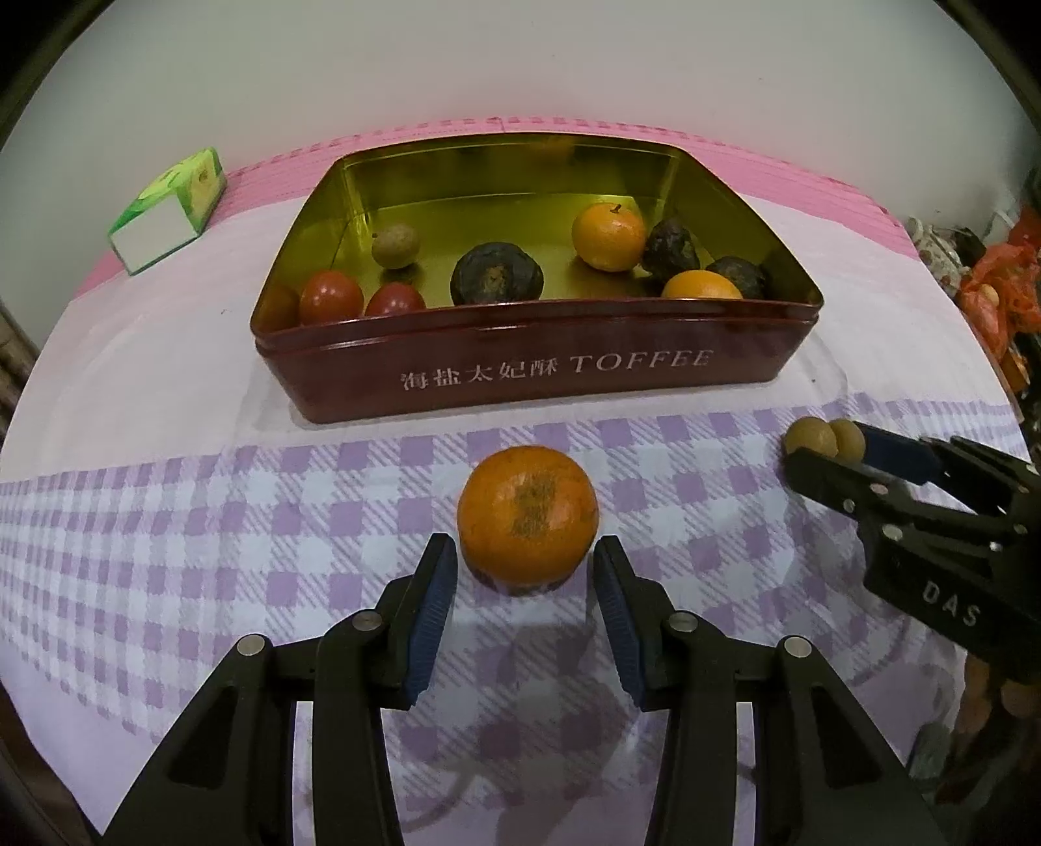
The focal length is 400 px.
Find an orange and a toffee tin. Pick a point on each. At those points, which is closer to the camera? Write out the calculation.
Orange: pixel (527, 519), depth ≈ 10.3 cm
Toffee tin: pixel (554, 378), depth ≈ 14.8 cm
Depths: 10.3 < 14.8
Answer: orange
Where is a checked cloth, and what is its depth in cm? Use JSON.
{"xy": [196, 534], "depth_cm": 12.1}
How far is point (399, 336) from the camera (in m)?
0.117
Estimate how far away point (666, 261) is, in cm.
17.4
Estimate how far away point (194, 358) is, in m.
0.167
